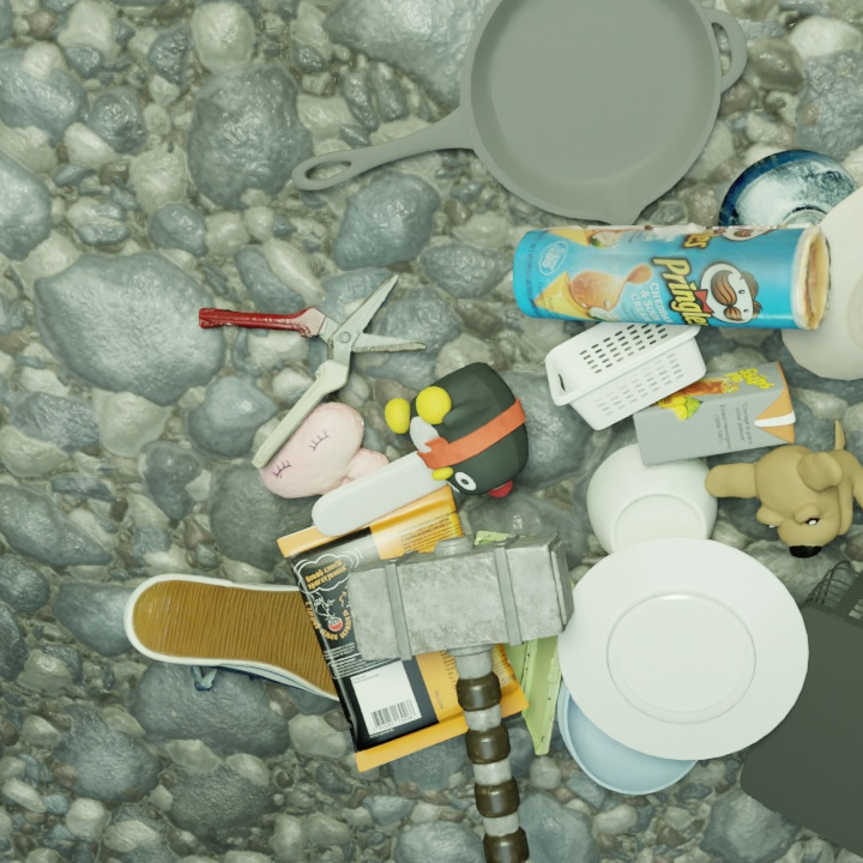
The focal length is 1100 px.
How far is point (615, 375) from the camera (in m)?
0.870
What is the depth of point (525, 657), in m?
0.988
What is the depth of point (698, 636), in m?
0.919
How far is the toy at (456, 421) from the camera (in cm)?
91.5
